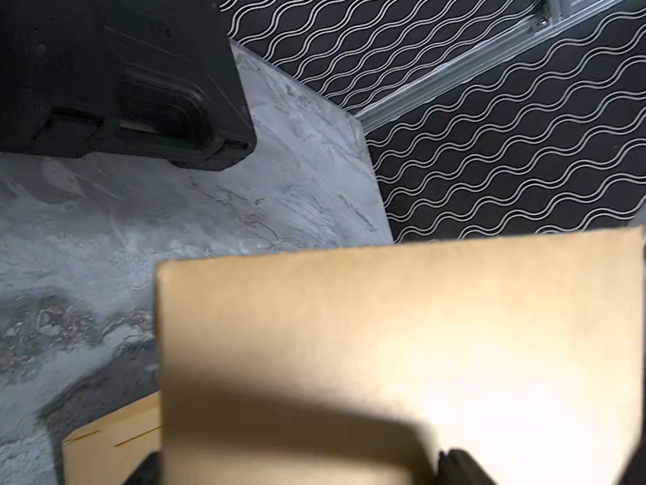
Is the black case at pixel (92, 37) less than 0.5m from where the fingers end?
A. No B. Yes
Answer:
B. Yes
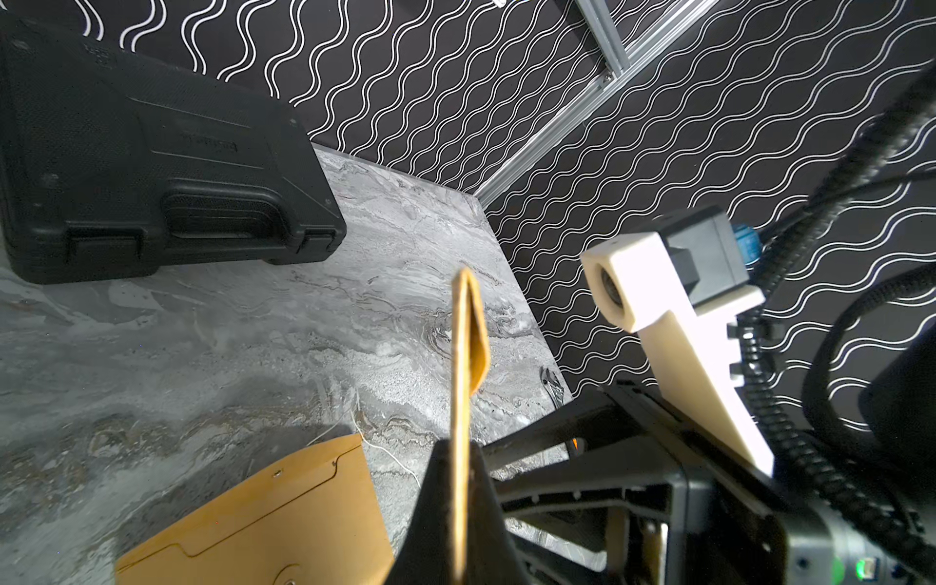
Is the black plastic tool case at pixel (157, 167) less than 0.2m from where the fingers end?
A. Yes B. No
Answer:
B. No
